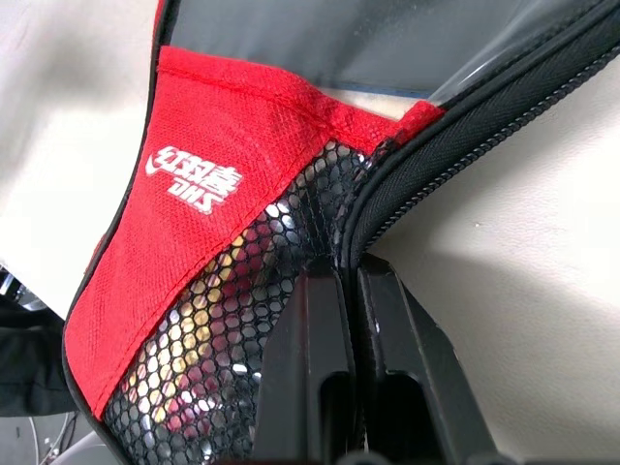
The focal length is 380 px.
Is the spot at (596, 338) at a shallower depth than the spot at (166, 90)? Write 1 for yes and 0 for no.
1

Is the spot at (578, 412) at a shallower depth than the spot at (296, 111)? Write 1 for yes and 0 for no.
1

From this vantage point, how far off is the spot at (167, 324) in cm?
10.4 cm

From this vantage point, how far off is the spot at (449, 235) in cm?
9.8 cm

